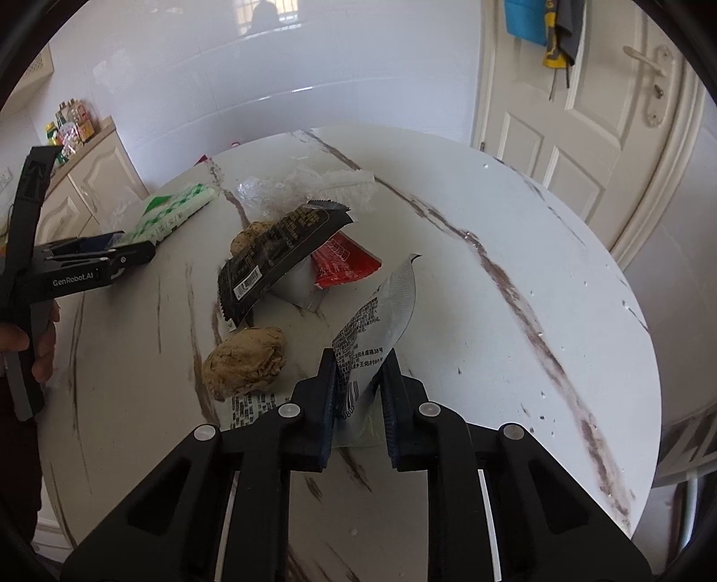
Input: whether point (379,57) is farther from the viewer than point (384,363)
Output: yes
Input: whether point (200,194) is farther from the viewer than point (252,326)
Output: yes
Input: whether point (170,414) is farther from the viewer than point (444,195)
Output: no
